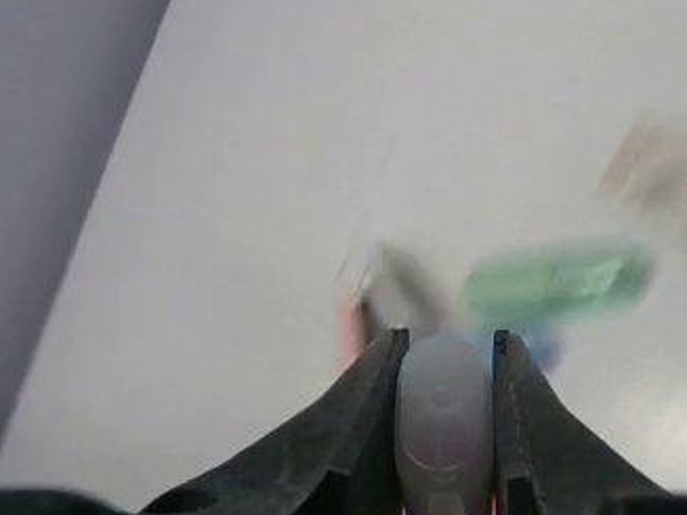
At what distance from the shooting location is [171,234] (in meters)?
0.61

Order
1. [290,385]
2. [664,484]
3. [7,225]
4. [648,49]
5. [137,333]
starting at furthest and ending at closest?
[7,225]
[137,333]
[290,385]
[648,49]
[664,484]

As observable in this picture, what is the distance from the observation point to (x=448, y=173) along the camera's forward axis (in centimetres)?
39.6

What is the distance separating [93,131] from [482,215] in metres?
0.50

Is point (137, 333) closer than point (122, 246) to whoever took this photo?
Yes

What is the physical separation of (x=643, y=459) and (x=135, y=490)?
36.3 centimetres

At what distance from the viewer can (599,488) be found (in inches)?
3.06

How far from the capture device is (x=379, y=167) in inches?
17.37

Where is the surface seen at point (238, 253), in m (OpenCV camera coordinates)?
(-0.063, -0.003, 0.527)

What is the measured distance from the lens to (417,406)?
0.358 ft

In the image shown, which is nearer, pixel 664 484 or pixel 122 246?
pixel 664 484

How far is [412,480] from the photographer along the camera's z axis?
85 mm

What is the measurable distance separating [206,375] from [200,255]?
88 mm

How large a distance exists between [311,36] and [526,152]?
0.22m

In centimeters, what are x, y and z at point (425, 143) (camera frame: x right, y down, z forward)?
(4.2, -5.7, 41.5)

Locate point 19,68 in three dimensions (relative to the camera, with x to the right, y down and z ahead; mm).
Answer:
(-265, -158, 735)

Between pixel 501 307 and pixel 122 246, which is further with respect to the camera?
pixel 122 246

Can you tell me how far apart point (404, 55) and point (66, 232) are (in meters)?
0.43

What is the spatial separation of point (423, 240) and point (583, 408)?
0.13 metres

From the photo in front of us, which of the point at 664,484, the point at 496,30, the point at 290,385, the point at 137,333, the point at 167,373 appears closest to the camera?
the point at 664,484

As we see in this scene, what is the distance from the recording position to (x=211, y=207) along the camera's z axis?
1.872 ft

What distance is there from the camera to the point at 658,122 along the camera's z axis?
0.31 metres

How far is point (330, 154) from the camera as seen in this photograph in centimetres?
47.9
